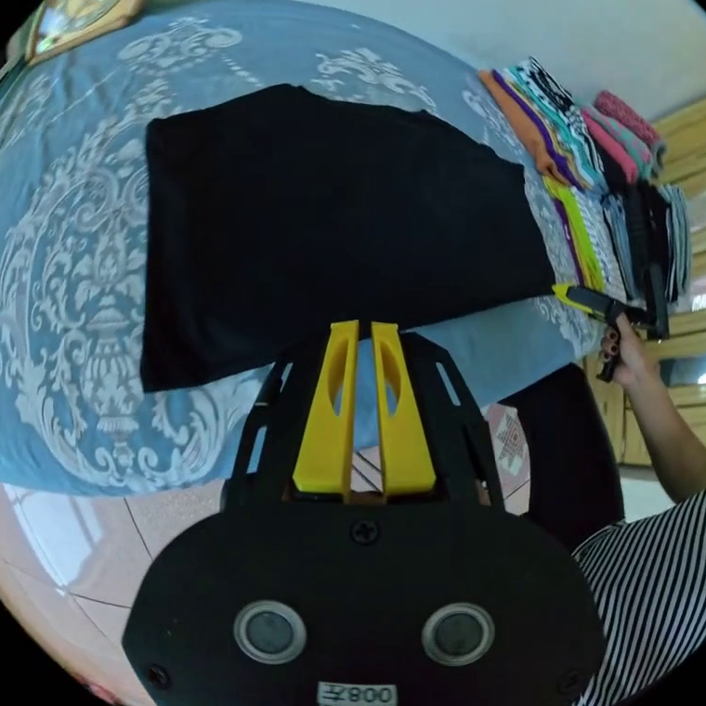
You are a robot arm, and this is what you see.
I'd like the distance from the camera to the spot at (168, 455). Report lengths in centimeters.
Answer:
25.1 cm.
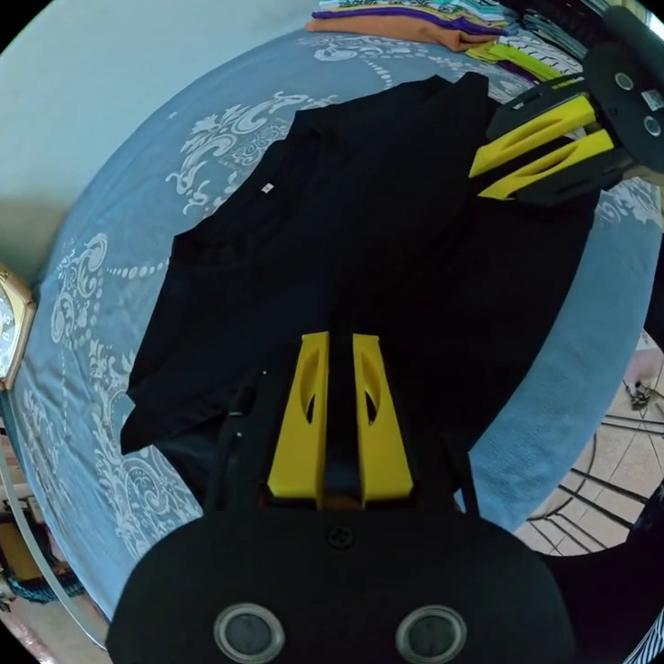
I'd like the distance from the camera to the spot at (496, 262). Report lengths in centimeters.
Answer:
26.3 cm.
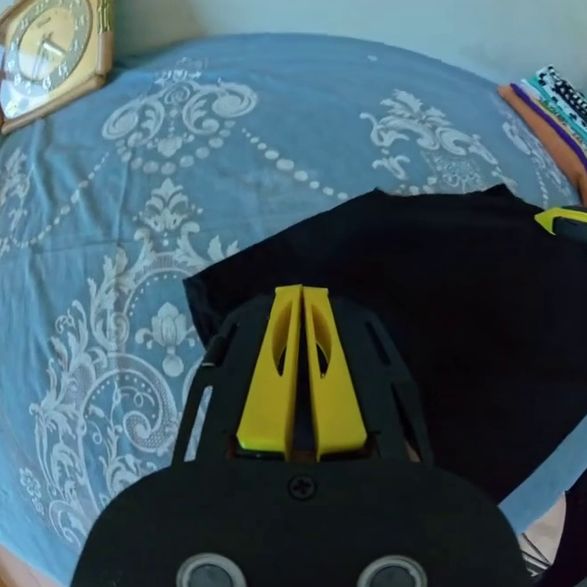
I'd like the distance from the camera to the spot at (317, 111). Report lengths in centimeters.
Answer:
41.7 cm.
